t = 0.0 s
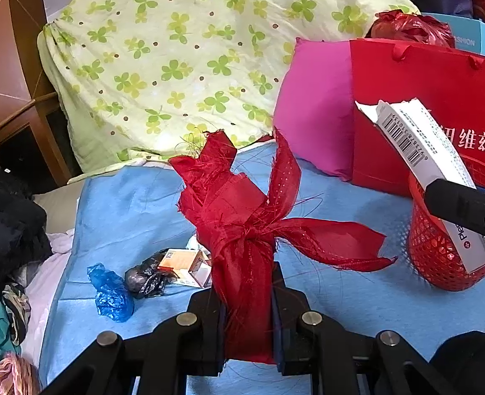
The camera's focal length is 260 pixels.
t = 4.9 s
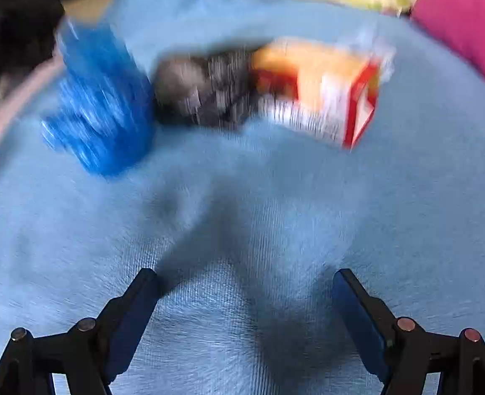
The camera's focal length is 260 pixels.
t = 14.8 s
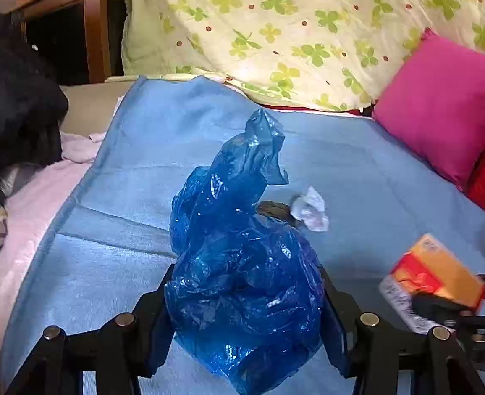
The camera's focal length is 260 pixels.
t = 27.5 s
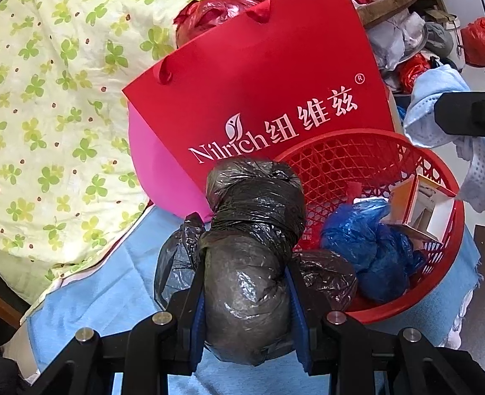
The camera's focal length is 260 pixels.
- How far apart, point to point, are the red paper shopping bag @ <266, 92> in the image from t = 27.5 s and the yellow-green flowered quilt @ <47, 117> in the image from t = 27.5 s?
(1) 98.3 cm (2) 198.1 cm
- 1
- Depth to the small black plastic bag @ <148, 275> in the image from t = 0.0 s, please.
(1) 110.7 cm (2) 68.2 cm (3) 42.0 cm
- 3
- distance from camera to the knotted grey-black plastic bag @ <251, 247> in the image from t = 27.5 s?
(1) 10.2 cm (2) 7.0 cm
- 1
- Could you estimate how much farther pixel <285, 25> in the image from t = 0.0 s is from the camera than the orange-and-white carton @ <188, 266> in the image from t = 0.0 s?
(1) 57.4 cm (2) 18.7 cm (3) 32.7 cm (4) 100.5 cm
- 3
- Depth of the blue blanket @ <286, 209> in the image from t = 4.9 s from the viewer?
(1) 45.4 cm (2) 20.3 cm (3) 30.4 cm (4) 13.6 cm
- 4
